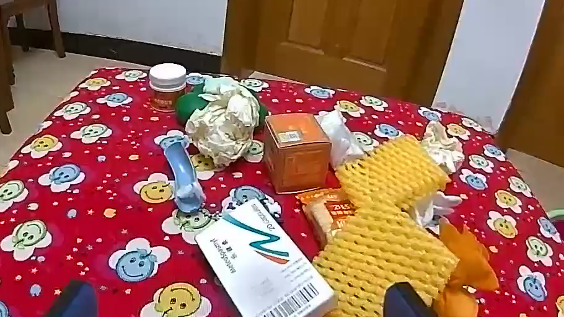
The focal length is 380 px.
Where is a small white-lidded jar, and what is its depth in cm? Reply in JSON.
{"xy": [166, 75], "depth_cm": 38.8}
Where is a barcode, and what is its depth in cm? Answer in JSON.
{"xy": [276, 316], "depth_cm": 19.4}
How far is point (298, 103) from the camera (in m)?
0.45
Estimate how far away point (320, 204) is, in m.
0.28
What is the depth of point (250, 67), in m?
1.88
